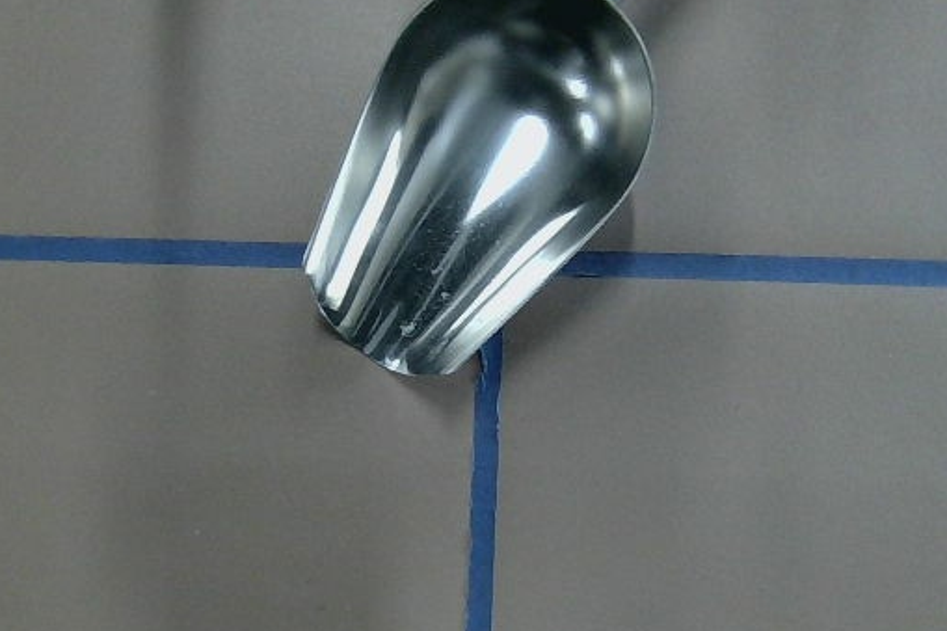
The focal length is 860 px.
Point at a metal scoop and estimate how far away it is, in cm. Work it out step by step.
Location: (499, 142)
Opposite edges: (365, 106), (612, 212)
Size in the image = √((612 − 365)² + (212 − 106)²) = 269 px
Physical size ≈ 9.5 cm
Depth = focal length × physical size ÷ size in the image = 860 × 9.5 ÷ 269 = 30.4 cm
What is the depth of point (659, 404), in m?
0.333
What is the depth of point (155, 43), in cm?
34.6
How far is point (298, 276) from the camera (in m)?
0.341
